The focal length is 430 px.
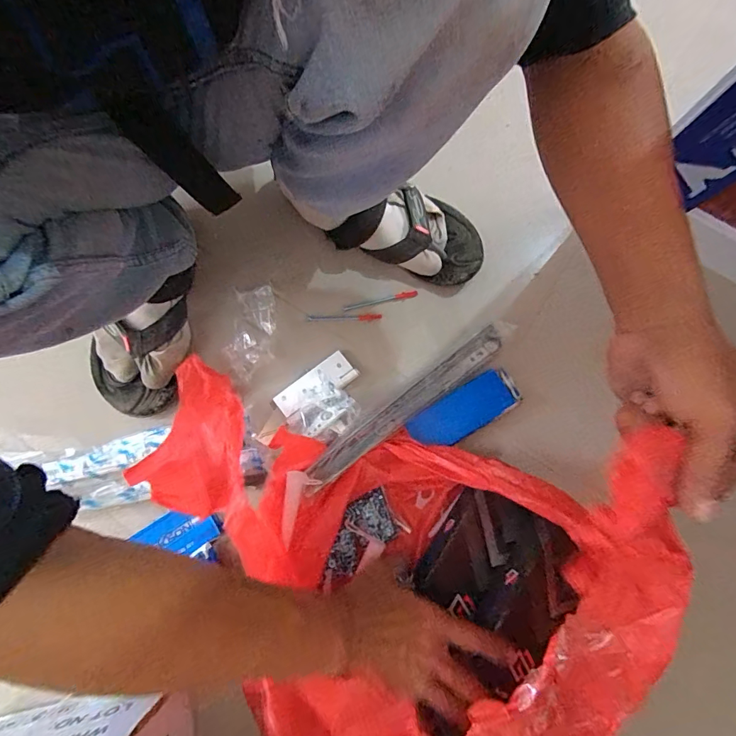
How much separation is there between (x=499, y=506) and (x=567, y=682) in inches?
5.94

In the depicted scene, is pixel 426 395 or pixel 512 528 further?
pixel 426 395

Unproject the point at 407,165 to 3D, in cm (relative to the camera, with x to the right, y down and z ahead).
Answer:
(2.8, -14.6, 30.6)

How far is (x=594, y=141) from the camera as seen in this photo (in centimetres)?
29.7

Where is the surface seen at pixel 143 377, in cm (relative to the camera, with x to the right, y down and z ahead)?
(-26.2, 1.1, 49.7)

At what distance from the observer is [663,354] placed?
0.262 meters

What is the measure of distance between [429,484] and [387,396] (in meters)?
0.112

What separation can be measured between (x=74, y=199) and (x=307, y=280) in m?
0.299

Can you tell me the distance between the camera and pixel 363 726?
328mm

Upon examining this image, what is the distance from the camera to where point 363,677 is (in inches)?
12.94

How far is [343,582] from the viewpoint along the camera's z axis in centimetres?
46.2

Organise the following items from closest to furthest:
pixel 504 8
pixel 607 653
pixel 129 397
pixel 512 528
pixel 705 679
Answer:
pixel 504 8
pixel 607 653
pixel 512 528
pixel 129 397
pixel 705 679

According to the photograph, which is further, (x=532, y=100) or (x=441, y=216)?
(x=441, y=216)

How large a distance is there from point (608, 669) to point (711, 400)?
240 millimetres

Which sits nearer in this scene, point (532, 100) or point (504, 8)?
point (504, 8)

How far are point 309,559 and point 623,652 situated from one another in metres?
0.284

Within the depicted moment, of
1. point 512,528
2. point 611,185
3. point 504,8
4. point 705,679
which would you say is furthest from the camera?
point 705,679

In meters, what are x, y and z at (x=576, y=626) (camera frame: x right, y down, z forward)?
(0.155, 0.192, 0.316)

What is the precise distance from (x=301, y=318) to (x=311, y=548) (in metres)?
0.276

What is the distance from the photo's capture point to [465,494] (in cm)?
45.9

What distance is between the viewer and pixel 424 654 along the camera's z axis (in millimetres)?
353

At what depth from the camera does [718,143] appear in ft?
1.311

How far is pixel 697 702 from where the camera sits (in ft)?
3.482
